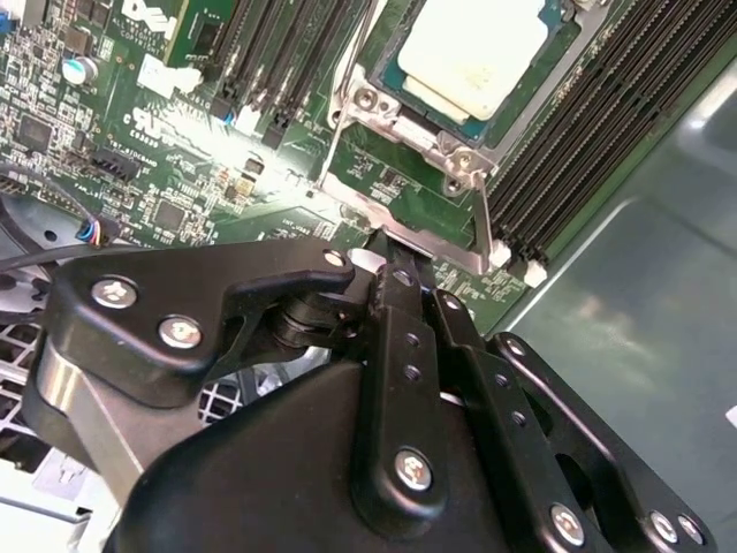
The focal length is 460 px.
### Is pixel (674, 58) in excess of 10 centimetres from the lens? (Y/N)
Y.

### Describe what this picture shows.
A black multi-fingered robotic hand reaches toward a green circuit board with a processor and rows of dark memory slots, beside a grey metal surface.

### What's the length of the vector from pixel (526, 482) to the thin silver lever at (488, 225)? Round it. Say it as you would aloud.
Fourteen centimetres.

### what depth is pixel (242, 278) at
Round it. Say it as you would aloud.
Nine centimetres.

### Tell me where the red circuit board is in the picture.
The circuit board is green, not red; it's across the top.

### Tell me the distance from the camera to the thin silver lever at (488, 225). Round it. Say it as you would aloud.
Nineteen centimetres.

